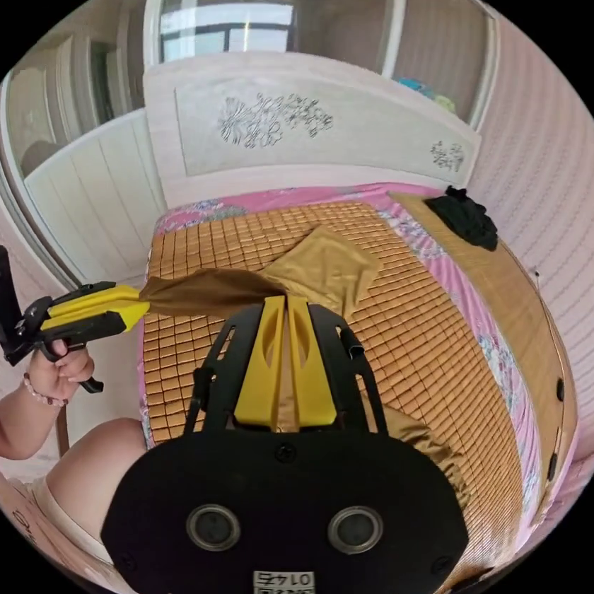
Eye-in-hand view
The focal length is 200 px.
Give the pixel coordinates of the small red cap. not in the image
Point to the mat. column 428, row 346
Can you tell how far the headboard at column 300, row 135 is from the camera? Measure in centimeters. 61.6
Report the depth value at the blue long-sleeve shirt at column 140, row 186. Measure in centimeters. not found
